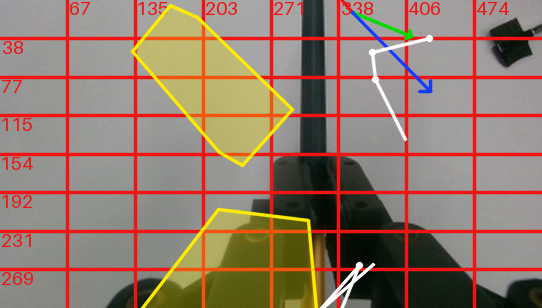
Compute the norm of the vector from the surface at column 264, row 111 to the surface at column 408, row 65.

0.089 m

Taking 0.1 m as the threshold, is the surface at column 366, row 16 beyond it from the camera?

yes

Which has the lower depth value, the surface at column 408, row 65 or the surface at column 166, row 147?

the surface at column 166, row 147

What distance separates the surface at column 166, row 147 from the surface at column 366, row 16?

0.135 m

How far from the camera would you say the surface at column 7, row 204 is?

0.142 m

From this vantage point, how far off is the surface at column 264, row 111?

0.169 m

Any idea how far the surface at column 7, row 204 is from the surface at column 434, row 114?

0.211 m

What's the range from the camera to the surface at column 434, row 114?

0.182 m

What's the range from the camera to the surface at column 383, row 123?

0.176 m

